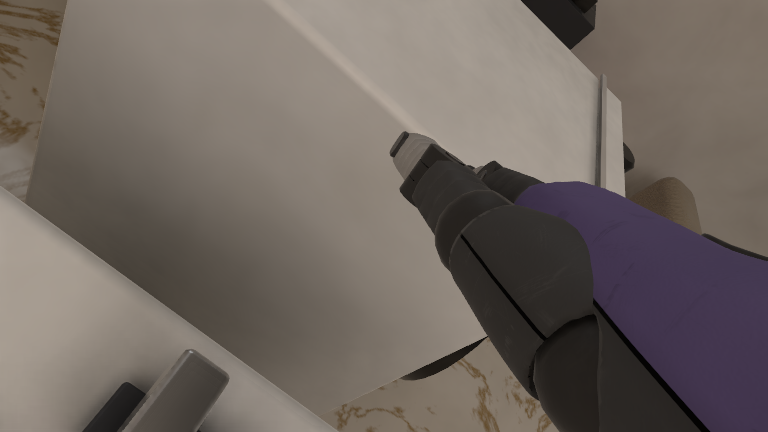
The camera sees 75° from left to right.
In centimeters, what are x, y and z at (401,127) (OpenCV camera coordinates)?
(1.9, -9.8, 55.8)

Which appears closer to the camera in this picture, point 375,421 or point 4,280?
point 4,280

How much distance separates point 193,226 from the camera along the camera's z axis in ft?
2.596

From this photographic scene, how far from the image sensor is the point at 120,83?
25.91 inches

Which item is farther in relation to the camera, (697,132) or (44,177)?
(697,132)

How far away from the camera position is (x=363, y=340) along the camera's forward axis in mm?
825

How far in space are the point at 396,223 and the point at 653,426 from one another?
23.16 inches

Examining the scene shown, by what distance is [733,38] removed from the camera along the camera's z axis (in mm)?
2164

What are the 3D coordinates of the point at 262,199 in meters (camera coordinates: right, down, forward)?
(-0.169, -0.023, 0.702)

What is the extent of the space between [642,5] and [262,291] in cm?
217.0

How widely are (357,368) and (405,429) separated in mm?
545

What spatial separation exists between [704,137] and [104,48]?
8.643 feet

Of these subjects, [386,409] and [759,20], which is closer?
[386,409]

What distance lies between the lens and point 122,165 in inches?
29.86

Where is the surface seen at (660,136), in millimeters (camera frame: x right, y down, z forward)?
(1375, -395, 2513)

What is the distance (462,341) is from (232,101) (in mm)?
460

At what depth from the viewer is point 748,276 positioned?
0.064m

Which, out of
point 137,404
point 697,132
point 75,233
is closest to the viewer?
point 137,404

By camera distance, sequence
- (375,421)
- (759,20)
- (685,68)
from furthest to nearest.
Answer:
(685,68) → (759,20) → (375,421)

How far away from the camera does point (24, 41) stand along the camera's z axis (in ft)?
4.090

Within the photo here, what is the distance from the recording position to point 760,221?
2.605 m

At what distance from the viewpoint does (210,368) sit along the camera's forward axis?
0.183 meters

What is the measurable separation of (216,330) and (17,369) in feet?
2.661
